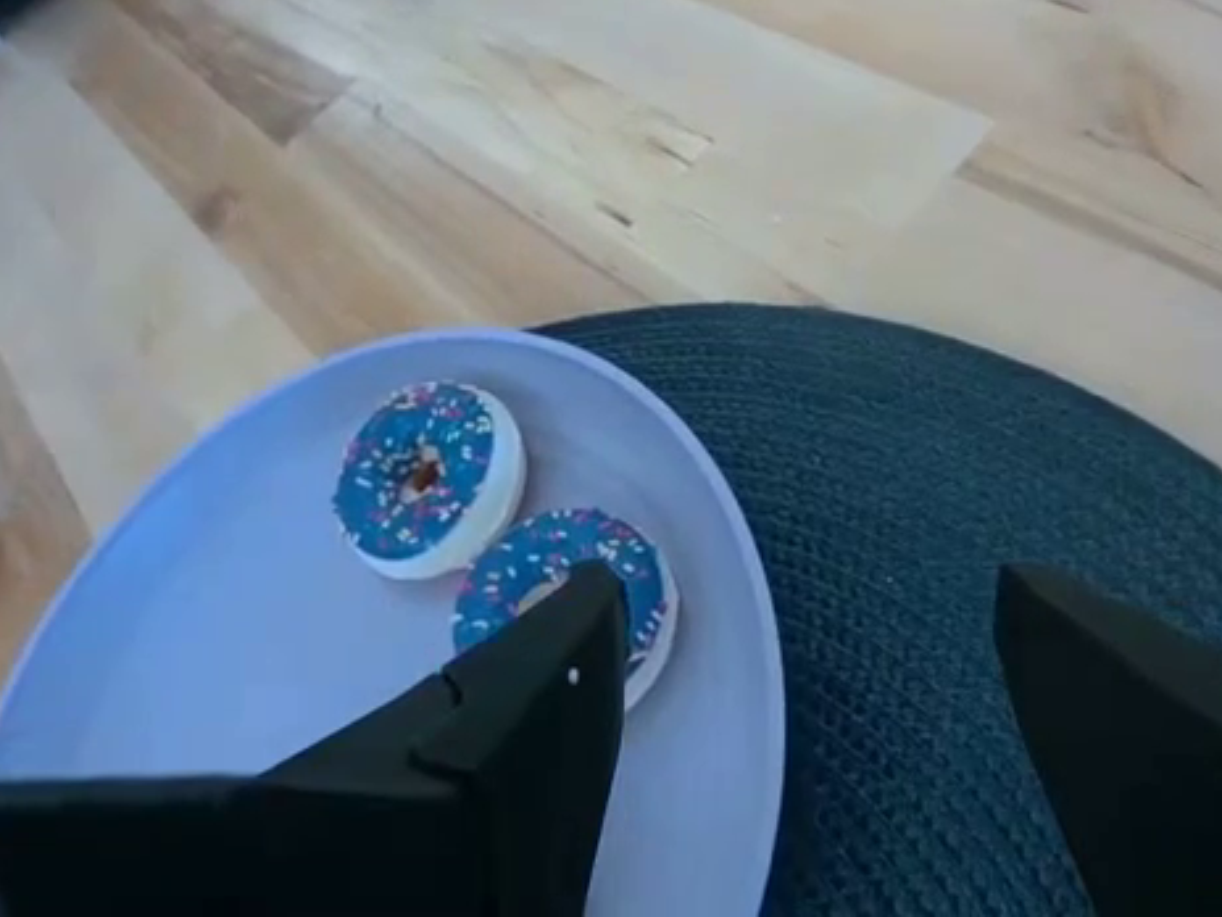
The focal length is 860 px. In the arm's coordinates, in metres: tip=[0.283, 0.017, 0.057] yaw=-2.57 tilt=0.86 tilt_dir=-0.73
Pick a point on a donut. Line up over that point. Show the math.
Donut: at (433, 457)
Spot straight below the gripper: (887, 691)
Offset right in the picture ~ -0.100 m
Offset up in the picture ~ 0.055 m
Picture right, in the arm's axes = (cos(yaw), sin(yaw)) = (cos(-2.57), sin(-2.57)) = (-0.841, -0.541)
Picture up, in the arm's axes = (-sin(yaw), cos(yaw)) = (0.541, -0.841)
Move = offset right * picture right + offset up * picture up = -0.100 * (-0.841, -0.541) + 0.055 * (0.541, -0.841) = (0.114, 0.008) m
New position = tip + move = (0.283, 0.017) + (0.114, 0.008) = (0.397, 0.025) m
Length of the move = sqrt(0.114**2 + 0.008**2) = 0.114 m
Lined up already (within 0.02 m)? 0.114 >= 0.02, so no
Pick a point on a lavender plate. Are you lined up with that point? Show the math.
Lavender plate: at (230, 639)
Spot straight below the gripper: (887, 691)
Offset right in the picture ~ -0.166 m
Offset up in the picture ~ 0.020 m
Picture right, in the arm's axes = (cos(yaw), sin(yaw)) = (cos(-2.57), sin(-2.57)) = (-0.841, -0.541)
Picture up, in the arm's axes = (-sin(yaw), cos(yaw)) = (0.541, -0.841)
Move = offset right * picture right + offset up * picture up = -0.166 * (-0.841, -0.541) + 0.020 * (0.541, -0.841) = (0.150, 0.073) m
New position = tip + move = (0.283, 0.017) + (0.150, 0.073) = (0.433, 0.090) m
Length of the move = sqrt(0.150**2 + 0.073**2) = 0.167 m
Lined up (within 0.02 m)? 0.167 >= 0.02, so no
